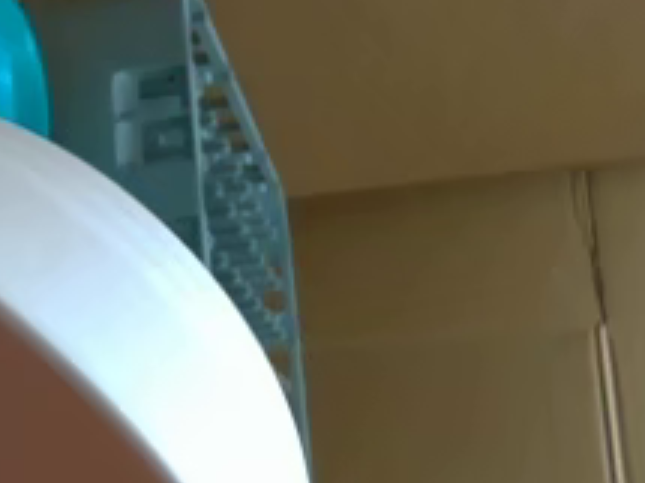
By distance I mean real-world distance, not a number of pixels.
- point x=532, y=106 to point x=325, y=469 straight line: 18.8 inches.
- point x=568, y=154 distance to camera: 44.8 inches.
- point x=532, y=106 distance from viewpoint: 39.3 inches.
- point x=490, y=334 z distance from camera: 46.1 inches.
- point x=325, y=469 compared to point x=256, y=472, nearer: Point x=256, y=472.
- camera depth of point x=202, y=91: 29.8 inches.
